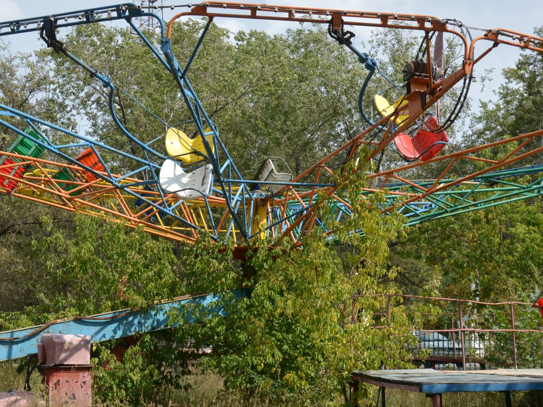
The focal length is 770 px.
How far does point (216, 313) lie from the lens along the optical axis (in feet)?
40.8

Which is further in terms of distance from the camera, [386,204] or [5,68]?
[5,68]

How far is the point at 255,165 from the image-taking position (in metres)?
27.1

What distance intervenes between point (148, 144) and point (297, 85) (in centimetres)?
794

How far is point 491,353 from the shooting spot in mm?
16891

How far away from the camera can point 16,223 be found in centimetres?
2033

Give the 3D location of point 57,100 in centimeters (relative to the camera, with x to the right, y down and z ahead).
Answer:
(-693, -335, 2475)

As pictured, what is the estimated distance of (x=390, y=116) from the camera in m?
9.66

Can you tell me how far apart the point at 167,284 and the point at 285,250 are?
256 centimetres

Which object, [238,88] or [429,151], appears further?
[238,88]

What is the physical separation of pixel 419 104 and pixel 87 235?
23.8 feet

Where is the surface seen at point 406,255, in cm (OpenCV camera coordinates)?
(417, 161, 2388)

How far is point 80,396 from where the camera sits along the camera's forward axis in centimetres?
1152

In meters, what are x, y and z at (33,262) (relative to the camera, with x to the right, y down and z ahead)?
(-6.31, 1.56, 19.97)

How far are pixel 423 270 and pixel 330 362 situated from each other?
17.0 meters

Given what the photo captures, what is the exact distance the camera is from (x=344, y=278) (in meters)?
9.92

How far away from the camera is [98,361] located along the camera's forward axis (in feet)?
41.8

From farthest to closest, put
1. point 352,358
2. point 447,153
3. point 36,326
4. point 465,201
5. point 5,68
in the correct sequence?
point 447,153, point 5,68, point 465,201, point 36,326, point 352,358

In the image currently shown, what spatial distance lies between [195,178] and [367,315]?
327cm

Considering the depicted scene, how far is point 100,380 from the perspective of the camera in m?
12.5

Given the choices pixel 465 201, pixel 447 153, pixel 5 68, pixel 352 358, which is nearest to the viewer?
pixel 352 358

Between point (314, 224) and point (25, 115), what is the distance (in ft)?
14.4

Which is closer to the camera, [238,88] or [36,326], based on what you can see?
[36,326]
